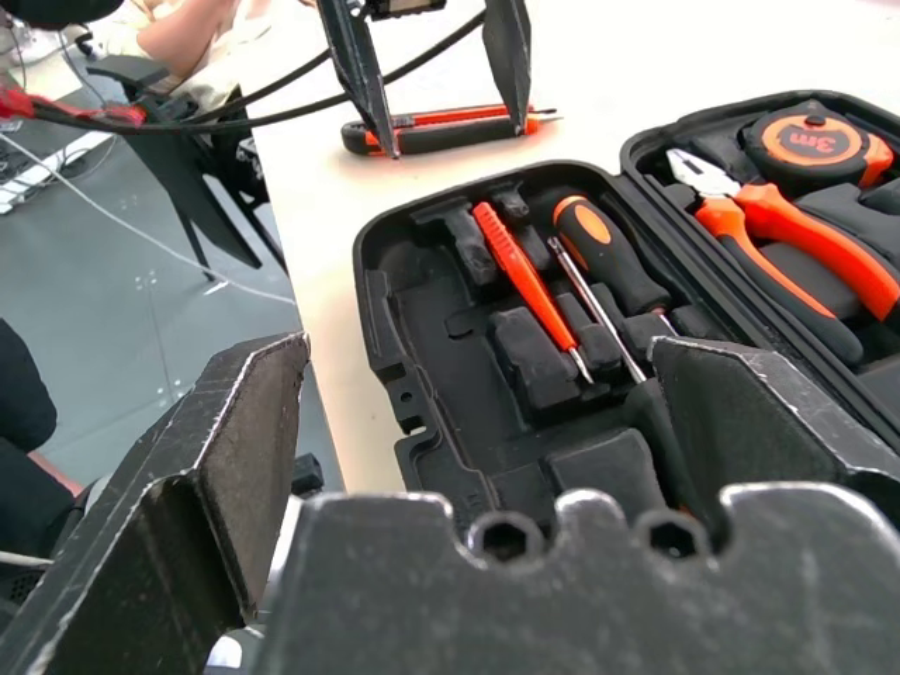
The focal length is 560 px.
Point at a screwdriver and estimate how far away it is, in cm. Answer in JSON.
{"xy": [601, 249], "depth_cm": 25.6}
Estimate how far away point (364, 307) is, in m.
0.25
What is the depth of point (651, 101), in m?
0.38
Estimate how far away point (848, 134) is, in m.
0.28
